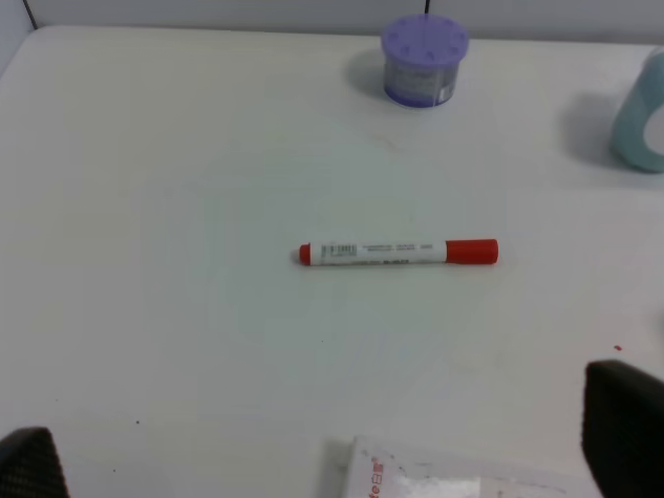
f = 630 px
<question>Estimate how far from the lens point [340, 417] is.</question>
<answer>14.0 inches</answer>
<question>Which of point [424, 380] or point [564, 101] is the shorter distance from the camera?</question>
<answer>point [424, 380]</answer>
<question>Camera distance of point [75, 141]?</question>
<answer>19.9 inches</answer>
